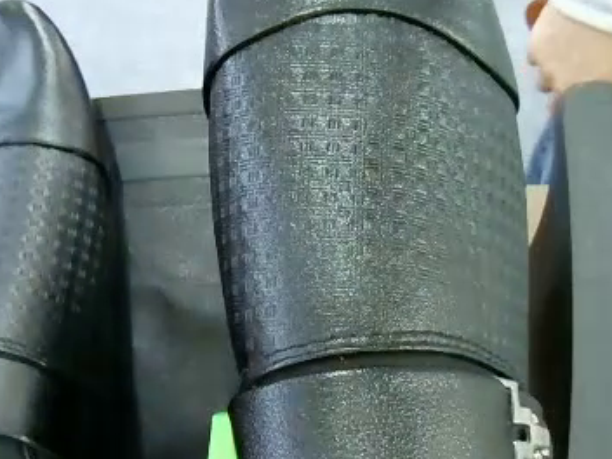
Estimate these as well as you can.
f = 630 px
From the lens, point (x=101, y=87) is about 1431 mm away.
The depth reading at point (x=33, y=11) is 216 mm.
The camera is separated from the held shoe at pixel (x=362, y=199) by 121 mm.
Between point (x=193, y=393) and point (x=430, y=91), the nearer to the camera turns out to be point (x=430, y=91).
